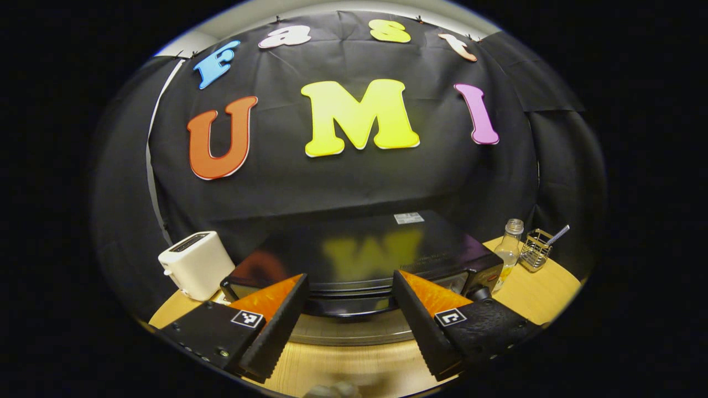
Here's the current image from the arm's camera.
Estimate the distance from the camera to the surface at <368, 132>. I need it in cm.

Roughly 46.6 centimeters from the viewpoint.

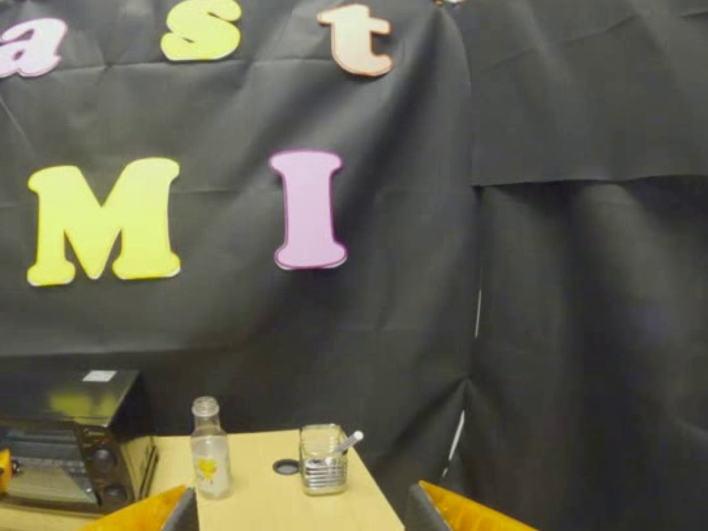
Estimate the distance from the camera to the holder at pixel <321, 461>. I need it in cm.

Roughly 59.5 centimeters from the viewpoint.

